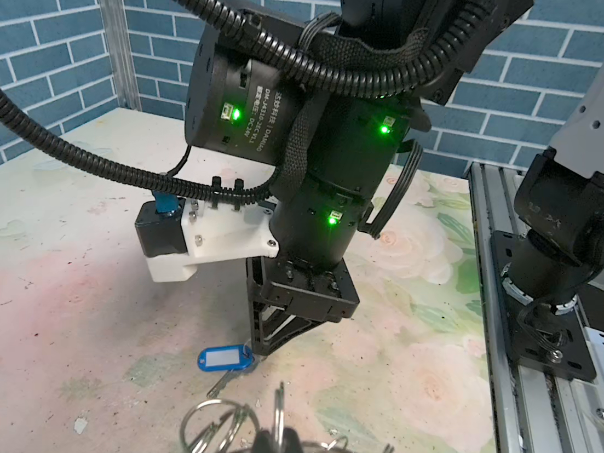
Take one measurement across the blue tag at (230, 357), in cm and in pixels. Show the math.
Actual size ≈ 5.0 cm
Endpoints: (197, 359), (253, 356)
Apparent size = sqrt((253 - 197)^2 + (359 - 356)^2) = 56 px
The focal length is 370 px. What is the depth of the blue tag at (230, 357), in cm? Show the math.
Distance = focal length * actual size / apparent size = 370 * 5.0 / 56 = 33.0 cm
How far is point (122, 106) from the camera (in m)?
0.839
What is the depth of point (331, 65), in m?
0.169
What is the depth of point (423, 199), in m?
0.560
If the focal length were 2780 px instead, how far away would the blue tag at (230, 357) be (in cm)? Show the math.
Distance = focal length * actual size / apparent size = 2780 * 5.0 / 56 = 248.2 cm
